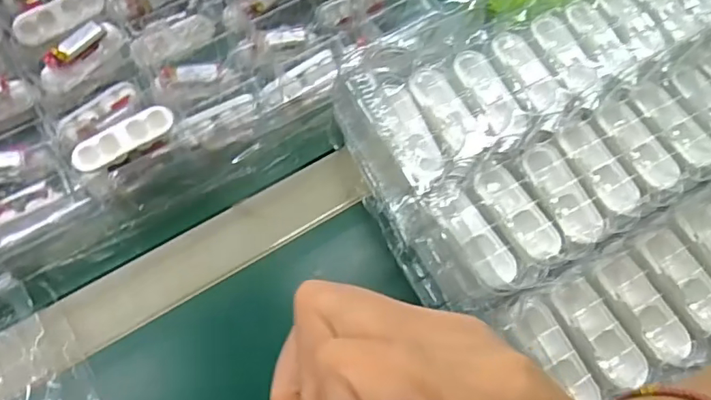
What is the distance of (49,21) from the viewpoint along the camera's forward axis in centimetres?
36.1

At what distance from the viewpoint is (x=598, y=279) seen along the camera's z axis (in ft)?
1.016

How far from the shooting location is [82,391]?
0.314 metres

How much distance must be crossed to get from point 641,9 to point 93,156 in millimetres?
378

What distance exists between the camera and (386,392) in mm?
132

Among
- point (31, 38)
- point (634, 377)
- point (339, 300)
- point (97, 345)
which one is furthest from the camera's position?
point (31, 38)

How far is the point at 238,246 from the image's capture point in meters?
0.359

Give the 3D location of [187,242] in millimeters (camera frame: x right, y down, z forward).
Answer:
(-112, 28, 352)

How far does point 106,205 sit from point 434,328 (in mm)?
273

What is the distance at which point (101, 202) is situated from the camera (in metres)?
0.346

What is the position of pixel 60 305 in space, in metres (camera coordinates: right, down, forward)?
(-0.189, 0.067, 0.334)

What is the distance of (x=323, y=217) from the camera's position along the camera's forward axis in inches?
14.71

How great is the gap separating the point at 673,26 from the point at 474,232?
0.211 m

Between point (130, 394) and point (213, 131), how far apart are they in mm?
180

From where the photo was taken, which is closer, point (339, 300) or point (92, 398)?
point (339, 300)

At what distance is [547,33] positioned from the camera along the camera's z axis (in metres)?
0.364

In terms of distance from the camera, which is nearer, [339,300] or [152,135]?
[339,300]

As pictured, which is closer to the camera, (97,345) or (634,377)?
(634,377)

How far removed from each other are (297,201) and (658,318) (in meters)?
0.229

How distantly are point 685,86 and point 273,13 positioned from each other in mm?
291

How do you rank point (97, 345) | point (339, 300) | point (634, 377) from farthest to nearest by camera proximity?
point (97, 345) → point (634, 377) → point (339, 300)

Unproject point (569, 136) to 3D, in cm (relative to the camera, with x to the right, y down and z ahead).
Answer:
(13.1, -3.9, 33.6)

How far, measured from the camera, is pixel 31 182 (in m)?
0.349
